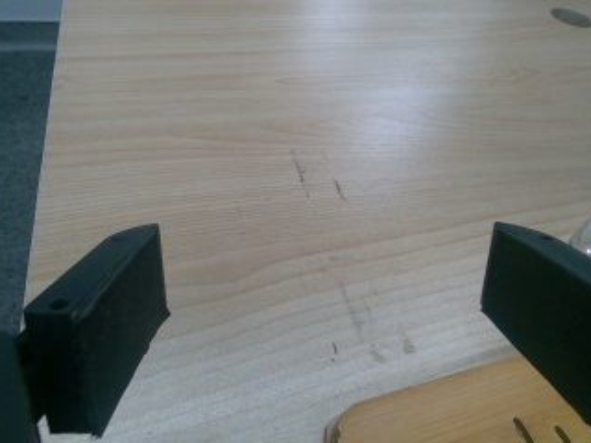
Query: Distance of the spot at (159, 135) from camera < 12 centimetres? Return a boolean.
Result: False
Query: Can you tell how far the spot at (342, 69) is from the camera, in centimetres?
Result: I'd say 33.7 centimetres.
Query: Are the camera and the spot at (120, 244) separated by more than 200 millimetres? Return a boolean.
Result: False
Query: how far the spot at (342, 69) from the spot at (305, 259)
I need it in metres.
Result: About 0.197 metres.
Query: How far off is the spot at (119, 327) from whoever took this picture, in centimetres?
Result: Close to 7.3 centimetres.
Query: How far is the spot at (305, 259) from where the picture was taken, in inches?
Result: The depth is 8.3 inches.
